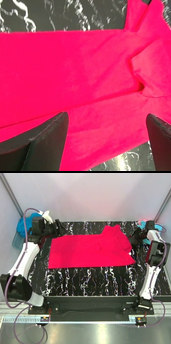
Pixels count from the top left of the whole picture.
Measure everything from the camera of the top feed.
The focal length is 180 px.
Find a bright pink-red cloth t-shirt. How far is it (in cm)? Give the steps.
Location: (77, 73)
Edge pixels: (64, 31), (92, 167)
Apparent span = sqrt((92 - 64)^2 + (167 - 31)^2) = 139 px
Physical span: about 31.8 cm
Depth = focal length * physical span / apparent span = 180 * 31.8 / 139 = 41.2 cm
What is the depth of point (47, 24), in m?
0.404
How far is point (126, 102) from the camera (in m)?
0.471
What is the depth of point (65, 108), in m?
0.392
